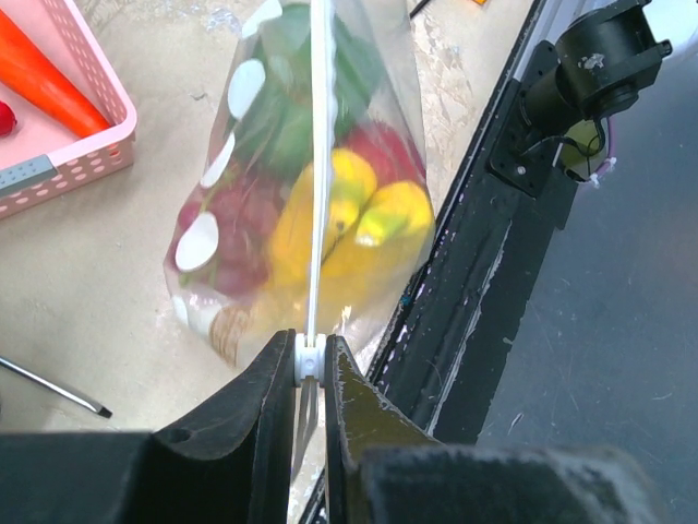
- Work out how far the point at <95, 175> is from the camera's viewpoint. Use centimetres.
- Roughly 37.1 centimetres
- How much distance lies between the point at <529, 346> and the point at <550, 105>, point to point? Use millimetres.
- Roughly 250 millimetres
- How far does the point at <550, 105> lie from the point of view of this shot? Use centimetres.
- Roughly 49.3 centimetres
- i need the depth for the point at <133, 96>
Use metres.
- Roughly 0.409 metres
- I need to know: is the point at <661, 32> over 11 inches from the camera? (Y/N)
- Y
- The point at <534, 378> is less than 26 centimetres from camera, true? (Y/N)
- N
